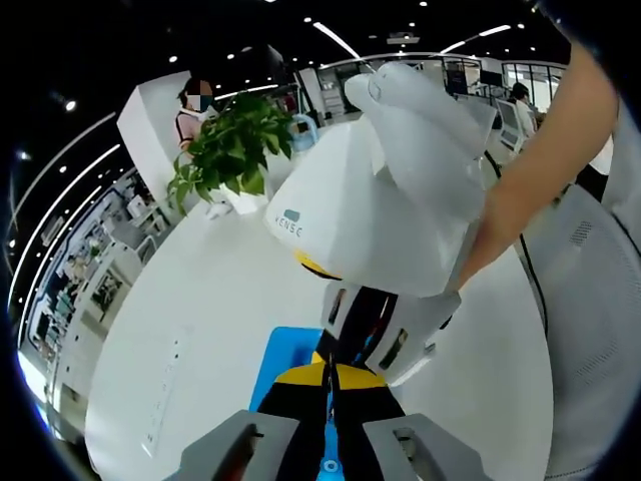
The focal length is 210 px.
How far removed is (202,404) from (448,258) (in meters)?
0.365

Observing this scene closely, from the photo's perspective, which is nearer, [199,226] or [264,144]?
[264,144]

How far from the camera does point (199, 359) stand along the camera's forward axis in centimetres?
28.5

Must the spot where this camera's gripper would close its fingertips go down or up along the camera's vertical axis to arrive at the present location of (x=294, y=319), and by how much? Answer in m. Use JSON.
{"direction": "down", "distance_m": 0.030}

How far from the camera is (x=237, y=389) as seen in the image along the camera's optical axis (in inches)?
9.31

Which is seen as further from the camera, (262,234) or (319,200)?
(262,234)

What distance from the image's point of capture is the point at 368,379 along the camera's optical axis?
8.9 cm

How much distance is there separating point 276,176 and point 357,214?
31.13 inches

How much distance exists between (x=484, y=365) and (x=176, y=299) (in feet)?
2.017

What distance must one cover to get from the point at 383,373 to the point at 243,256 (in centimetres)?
41.5

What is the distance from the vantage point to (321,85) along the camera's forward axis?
4.088 meters

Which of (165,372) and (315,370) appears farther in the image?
(165,372)

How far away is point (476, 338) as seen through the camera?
20.0cm

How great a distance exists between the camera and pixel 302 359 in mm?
245

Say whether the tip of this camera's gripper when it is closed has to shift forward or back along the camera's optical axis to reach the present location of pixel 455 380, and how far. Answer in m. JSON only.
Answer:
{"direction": "forward", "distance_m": 0.062}

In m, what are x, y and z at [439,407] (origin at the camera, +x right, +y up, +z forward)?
(0.115, -0.158, 0.163)

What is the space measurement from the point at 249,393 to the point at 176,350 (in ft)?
0.697

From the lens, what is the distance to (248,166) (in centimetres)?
45.0

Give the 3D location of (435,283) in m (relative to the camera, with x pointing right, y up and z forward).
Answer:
(0.036, -0.008, 0.067)

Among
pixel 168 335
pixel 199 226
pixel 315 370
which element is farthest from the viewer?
pixel 199 226

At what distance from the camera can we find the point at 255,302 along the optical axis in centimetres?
34.4

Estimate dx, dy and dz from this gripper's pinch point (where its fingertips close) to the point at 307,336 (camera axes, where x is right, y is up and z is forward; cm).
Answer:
(-3.1, -3.0, 11.5)

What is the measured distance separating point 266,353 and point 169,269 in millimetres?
567

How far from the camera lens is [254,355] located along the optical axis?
0.272m

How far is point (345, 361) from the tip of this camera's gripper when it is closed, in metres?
0.030

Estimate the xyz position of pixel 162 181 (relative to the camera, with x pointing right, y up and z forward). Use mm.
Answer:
(-2293, 1047, 2044)

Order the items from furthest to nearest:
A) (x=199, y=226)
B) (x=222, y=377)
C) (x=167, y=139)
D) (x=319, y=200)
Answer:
(x=167, y=139) → (x=199, y=226) → (x=222, y=377) → (x=319, y=200)
